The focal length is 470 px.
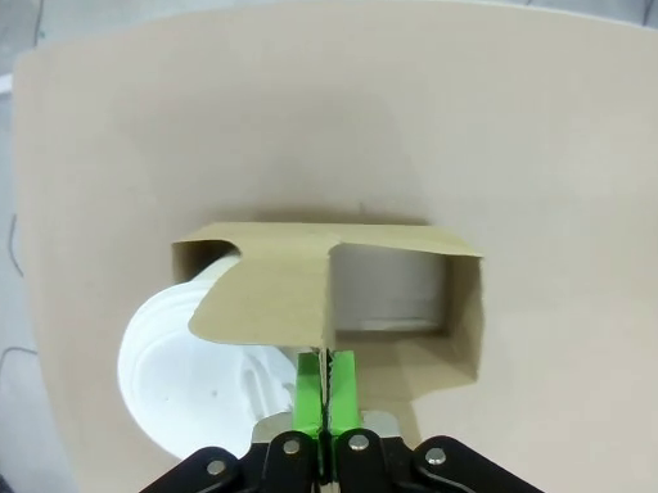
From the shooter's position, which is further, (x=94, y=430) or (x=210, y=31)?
(x=94, y=430)

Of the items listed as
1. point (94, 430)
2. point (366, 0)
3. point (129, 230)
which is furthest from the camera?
point (94, 430)

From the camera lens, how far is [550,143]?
0.358m

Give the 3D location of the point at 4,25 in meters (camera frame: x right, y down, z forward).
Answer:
(-1.057, -0.741, 1.138)

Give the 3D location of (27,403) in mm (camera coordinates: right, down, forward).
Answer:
(-1024, 526, 1285)

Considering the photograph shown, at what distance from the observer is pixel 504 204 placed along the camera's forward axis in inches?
14.48

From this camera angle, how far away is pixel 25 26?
3.730ft

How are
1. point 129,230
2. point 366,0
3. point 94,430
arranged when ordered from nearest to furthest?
point 366,0 → point 129,230 → point 94,430

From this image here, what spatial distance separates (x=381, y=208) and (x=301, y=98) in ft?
0.358

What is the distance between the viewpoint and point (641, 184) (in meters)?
0.360

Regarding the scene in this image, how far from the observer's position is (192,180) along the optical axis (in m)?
0.371

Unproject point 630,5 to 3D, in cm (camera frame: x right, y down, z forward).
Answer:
(92.9, -75.2, 108.6)

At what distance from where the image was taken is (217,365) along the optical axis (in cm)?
22.2

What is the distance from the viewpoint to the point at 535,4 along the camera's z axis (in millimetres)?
1096

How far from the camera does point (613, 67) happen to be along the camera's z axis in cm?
34.4

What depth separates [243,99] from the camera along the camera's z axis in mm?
359

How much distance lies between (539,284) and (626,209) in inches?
4.39

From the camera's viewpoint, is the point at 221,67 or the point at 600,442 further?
the point at 600,442

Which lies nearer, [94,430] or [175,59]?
[175,59]

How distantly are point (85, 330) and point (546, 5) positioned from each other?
1.337 m

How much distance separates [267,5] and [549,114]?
0.251 metres

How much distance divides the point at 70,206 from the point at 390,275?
291 mm

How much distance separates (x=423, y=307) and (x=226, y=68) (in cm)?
25.6
